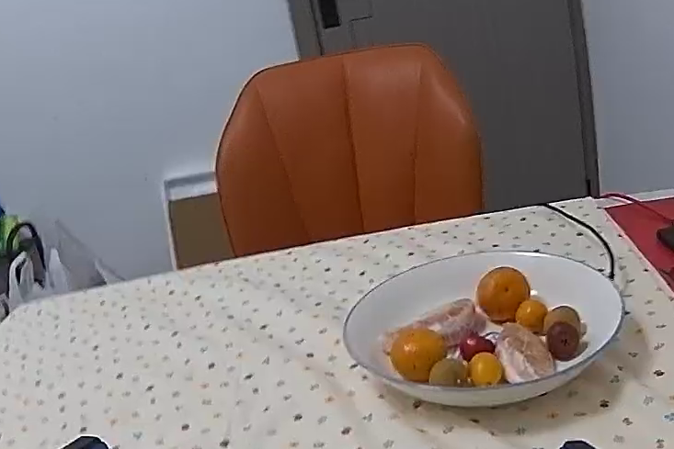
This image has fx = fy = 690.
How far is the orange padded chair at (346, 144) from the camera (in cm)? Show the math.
Actual span ≈ 46.7 cm
Endpoints: (214, 168), (475, 121)
Span in pixels = sqrt((475 - 214)^2 + (168 - 121)^2) = 265 px
Distance = focal length * actual span / span in pixels = 690 * 46.7 / 265 = 121.6 cm
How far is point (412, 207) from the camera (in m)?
1.235
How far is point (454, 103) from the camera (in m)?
1.128
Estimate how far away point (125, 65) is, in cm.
203.1
